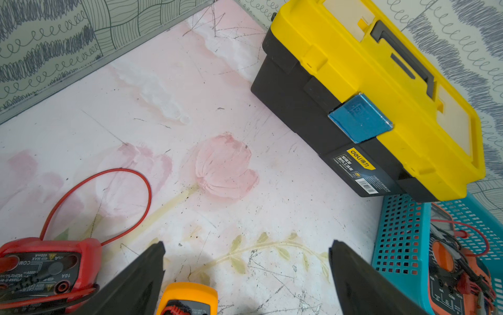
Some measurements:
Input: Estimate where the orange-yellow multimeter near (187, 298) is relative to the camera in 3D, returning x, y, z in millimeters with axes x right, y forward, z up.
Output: (-67, 194, -149)
